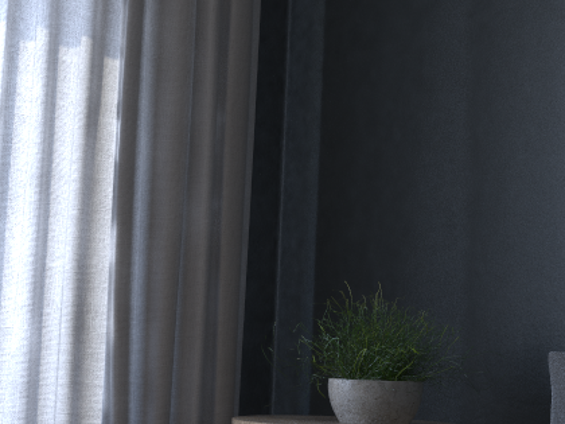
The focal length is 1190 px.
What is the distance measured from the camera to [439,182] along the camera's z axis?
3.39 metres

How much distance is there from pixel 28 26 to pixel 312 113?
1036 mm

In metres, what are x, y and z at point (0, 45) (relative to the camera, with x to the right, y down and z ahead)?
(-0.75, -0.44, 3.22)

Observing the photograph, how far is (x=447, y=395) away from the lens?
10.7ft

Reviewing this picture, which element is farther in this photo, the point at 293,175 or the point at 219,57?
the point at 293,175

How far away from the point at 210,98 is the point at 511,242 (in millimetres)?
1009

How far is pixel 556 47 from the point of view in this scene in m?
3.10

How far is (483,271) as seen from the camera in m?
3.21

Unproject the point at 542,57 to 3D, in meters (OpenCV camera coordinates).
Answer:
(0.69, -0.41, 3.13)

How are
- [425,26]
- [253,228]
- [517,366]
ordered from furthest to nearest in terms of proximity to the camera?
[253,228] > [425,26] > [517,366]

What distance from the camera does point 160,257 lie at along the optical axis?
11.3ft

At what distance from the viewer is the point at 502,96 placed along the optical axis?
3.23m

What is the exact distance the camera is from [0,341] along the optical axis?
123 inches

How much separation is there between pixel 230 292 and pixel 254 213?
16.6 inches

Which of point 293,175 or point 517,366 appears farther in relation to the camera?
point 293,175

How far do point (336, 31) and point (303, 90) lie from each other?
0.24 m

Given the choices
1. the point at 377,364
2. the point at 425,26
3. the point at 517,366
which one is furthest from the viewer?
the point at 425,26

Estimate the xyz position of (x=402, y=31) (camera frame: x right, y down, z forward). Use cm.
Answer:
(36, -54, 359)

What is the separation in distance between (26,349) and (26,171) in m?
0.47

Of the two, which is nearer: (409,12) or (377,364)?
(377,364)

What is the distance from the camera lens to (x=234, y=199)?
360 cm

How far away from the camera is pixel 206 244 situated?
351cm

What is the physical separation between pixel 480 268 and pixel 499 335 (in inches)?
7.7
